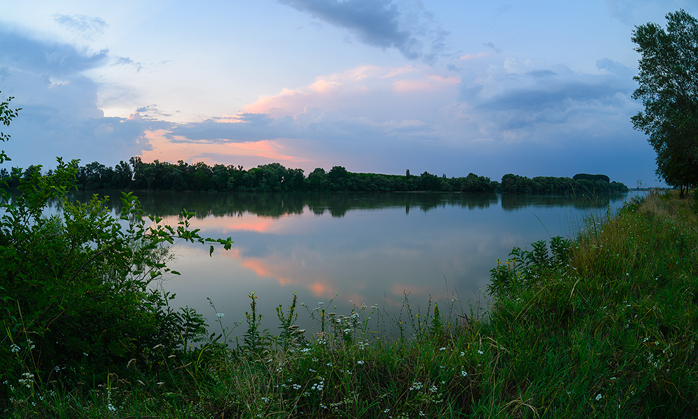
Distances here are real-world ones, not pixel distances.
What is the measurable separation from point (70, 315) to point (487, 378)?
308 cm

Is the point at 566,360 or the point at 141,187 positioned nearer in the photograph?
the point at 566,360

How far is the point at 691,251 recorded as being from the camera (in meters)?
6.02

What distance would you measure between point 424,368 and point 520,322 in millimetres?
1814

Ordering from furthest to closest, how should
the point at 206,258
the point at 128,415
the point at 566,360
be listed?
the point at 206,258 > the point at 566,360 > the point at 128,415

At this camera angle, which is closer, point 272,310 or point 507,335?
point 507,335

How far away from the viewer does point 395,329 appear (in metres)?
5.59

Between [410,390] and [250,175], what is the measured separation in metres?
68.4

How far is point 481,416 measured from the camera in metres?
2.18

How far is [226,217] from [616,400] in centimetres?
2500

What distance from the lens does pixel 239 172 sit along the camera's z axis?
69.2m

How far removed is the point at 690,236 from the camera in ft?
22.7

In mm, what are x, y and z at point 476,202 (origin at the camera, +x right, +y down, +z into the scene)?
(16190, -884, 47250)

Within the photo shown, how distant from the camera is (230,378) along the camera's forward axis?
2.61 meters

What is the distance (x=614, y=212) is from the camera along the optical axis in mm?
12070

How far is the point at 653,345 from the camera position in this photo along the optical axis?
9.54ft

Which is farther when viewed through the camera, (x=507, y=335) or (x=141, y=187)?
(x=141, y=187)

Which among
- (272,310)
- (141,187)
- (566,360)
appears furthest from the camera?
(141,187)

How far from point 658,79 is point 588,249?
2159 centimetres

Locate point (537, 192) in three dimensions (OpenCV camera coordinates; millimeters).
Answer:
(38353, -3481, 75812)

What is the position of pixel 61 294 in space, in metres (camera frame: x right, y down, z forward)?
(-2.12, 0.63, 2.76)

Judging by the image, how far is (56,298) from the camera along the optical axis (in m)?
2.72

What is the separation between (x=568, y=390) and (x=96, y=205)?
13.3 ft
